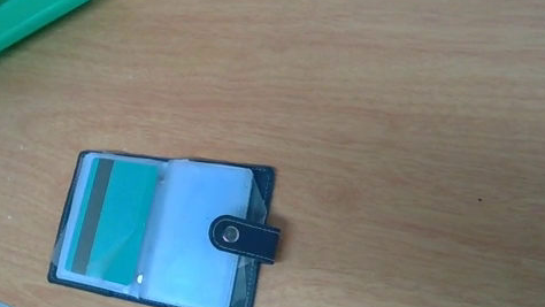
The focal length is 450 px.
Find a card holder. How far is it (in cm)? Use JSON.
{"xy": [170, 235], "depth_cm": 30.3}
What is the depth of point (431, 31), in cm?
27.9
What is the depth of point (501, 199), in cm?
24.3
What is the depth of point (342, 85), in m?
0.29
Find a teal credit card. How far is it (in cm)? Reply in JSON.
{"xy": [104, 250], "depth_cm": 31.7}
